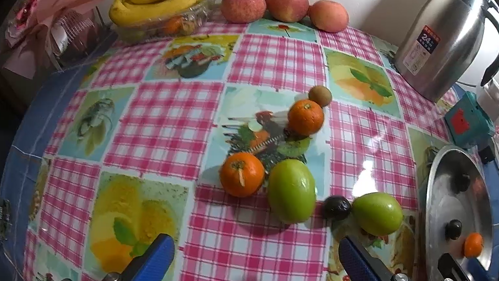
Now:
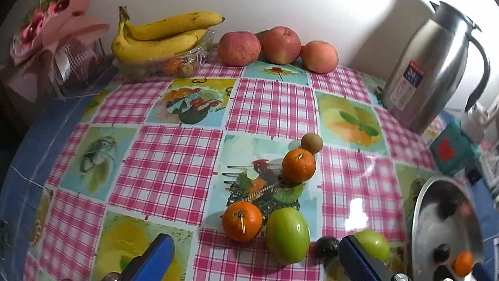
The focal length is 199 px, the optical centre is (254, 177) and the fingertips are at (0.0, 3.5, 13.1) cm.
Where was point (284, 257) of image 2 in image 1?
[287, 216]
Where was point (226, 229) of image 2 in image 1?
[223, 183]
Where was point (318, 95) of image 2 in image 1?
[326, 51]
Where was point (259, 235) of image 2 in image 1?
[261, 191]
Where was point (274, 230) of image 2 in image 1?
[277, 185]
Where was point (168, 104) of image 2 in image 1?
[167, 61]
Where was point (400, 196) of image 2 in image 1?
[413, 162]
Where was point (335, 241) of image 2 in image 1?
[344, 200]
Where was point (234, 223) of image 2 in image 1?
[232, 175]
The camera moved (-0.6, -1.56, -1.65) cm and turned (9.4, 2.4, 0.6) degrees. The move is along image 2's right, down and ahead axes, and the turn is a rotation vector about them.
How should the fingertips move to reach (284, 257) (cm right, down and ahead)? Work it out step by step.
Match in image 1: (287, 216)
Lens distortion: small
Without the rotation = (287, 216) rotated by (-9.4, -2.4, -0.6) degrees = (280, 251)
Shift in y = 251 − 257 = -6 px, too small to triangulate
Depth ≈ 15.4 cm
Right of the camera ≈ 2.4 cm
Down from the camera ≈ 6.6 cm
From the fingertips = (right, down, depth) − fingertips = (2.4, 6.6, 15.4) − (0.0, 3.5, 13.1) = (2.4, 3.1, 2.3) cm
Between the fingers? no
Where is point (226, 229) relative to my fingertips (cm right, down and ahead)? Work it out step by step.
Match in image 1: (223, 183)
Lens distortion: too large to triangulate
Depth ≈ 16.9 cm
Right of the camera ≈ -2.5 cm
Down from the camera ≈ 4.6 cm
From the fingertips = (right, down, depth) − fingertips = (-2.5, 4.6, 16.9) − (0.0, 3.5, 13.1) = (-2.5, 1.1, 3.8) cm
Between the fingers? no
